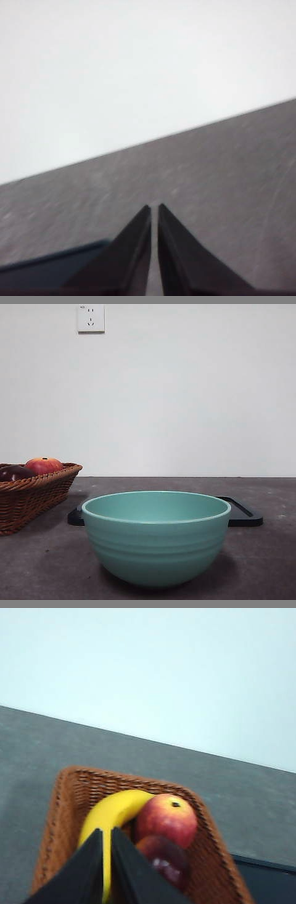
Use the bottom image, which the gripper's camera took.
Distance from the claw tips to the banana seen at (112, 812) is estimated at 27.3 cm.
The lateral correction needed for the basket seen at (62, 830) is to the left.
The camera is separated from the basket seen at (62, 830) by 34.4 cm.
